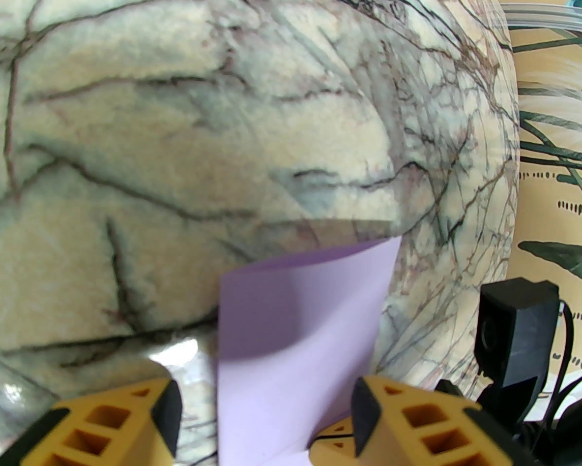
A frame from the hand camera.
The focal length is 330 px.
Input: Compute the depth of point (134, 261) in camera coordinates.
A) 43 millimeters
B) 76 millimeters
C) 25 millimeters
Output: B
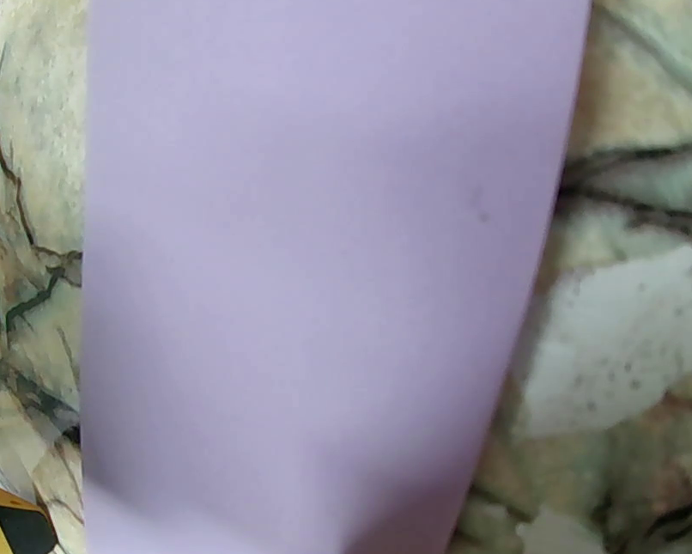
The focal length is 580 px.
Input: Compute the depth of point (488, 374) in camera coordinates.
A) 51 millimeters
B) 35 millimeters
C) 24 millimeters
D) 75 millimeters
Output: D
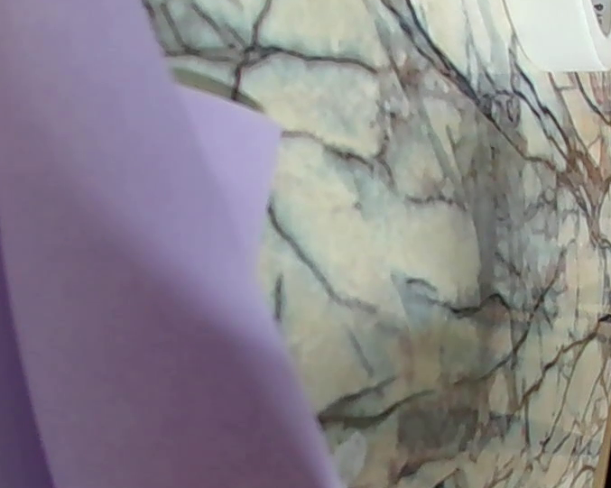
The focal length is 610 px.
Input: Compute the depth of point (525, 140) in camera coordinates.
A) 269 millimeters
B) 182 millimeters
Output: A
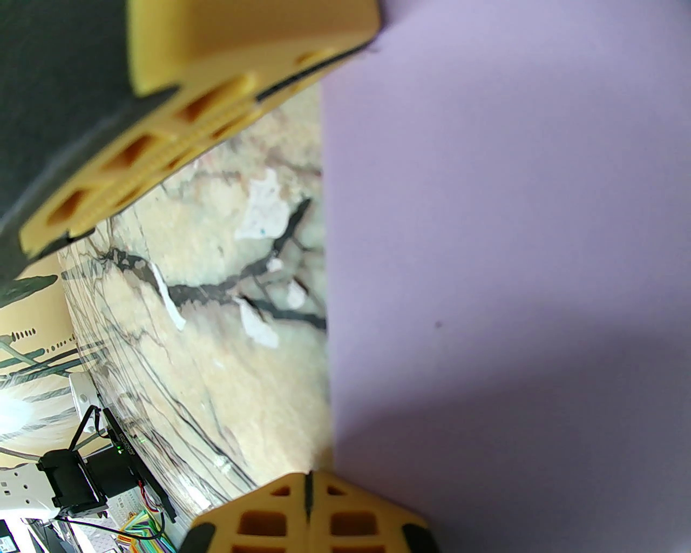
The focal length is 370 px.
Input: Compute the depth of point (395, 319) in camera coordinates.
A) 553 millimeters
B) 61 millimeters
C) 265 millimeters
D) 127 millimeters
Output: B
